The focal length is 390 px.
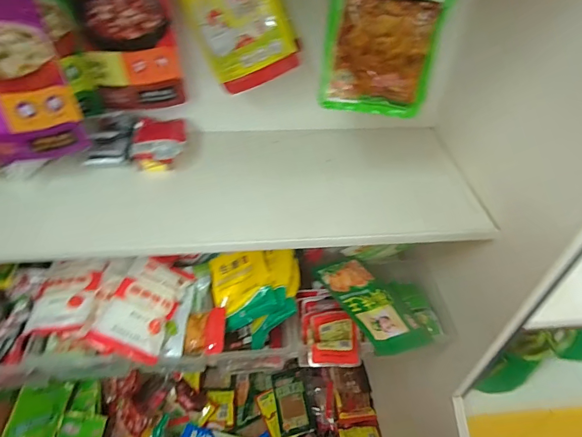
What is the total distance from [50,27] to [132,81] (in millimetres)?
123

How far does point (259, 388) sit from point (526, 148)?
42.87 inches

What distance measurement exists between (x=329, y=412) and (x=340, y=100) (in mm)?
1055

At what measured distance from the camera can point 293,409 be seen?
120.5cm

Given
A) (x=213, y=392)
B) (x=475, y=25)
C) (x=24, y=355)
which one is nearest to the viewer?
(x=475, y=25)

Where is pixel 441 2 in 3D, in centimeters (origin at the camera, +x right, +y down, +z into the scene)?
(17.9, -25.6, 46.1)

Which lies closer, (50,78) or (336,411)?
(50,78)

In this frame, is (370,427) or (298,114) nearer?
(298,114)

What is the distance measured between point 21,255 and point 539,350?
0.89m

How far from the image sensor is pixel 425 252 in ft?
2.60

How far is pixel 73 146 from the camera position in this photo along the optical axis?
614 mm

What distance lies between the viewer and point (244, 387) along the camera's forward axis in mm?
1334

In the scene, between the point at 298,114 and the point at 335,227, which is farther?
the point at 298,114

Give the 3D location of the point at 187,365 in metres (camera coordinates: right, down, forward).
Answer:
(-0.184, 0.261, 0.689)

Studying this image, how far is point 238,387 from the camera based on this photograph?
1323 mm

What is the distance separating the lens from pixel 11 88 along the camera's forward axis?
0.51 meters

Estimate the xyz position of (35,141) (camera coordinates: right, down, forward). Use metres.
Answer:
(-0.379, -0.114, 0.578)

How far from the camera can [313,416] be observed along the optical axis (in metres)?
1.21

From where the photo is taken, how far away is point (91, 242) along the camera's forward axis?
0.57m

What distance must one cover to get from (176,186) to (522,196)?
0.54m

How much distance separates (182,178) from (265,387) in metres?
0.89

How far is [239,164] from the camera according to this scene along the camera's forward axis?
710 millimetres

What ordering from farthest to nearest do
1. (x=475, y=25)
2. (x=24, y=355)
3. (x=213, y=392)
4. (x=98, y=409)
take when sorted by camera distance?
(x=213, y=392) > (x=98, y=409) > (x=24, y=355) > (x=475, y=25)
